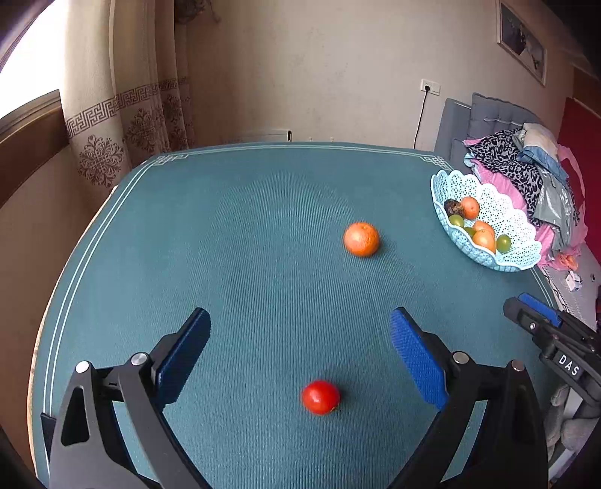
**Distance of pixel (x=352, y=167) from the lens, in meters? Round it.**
0.42 meters

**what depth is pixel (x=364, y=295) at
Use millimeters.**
224 millimeters

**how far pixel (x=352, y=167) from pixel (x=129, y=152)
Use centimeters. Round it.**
65 centimeters

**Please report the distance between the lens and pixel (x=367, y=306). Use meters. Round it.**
0.22 meters

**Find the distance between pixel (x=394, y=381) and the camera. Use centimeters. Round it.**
16 centimeters

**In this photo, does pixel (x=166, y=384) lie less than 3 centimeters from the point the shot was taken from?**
no

